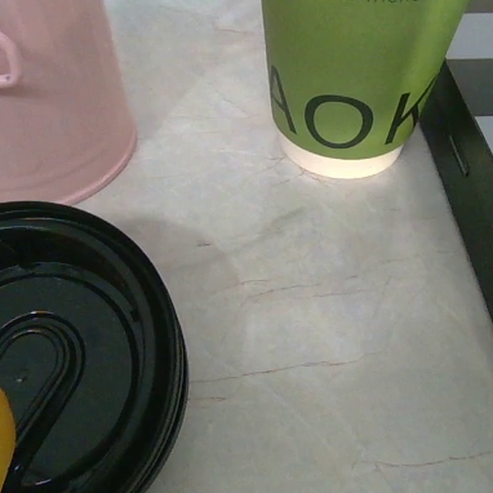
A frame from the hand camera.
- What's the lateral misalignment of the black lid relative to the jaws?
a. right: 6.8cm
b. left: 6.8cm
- b
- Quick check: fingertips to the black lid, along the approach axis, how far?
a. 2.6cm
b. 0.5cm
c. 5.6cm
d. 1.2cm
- c
